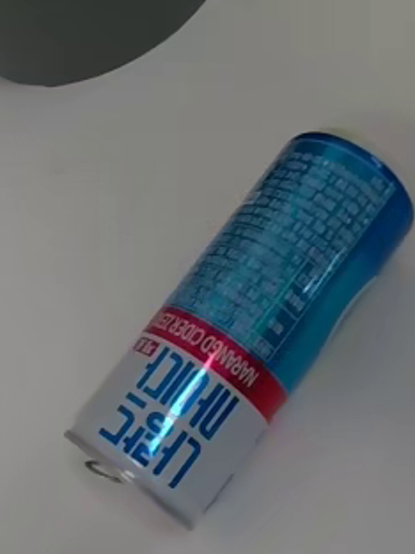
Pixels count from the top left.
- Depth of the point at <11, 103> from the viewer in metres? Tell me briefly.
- Maybe 0.376 m.
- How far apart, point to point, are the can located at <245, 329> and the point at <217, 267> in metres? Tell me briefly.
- Straight line: 0.024 m.
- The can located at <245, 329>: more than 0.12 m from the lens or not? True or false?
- True
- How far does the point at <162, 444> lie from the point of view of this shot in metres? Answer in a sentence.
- It's roughly 0.200 m from the lens.
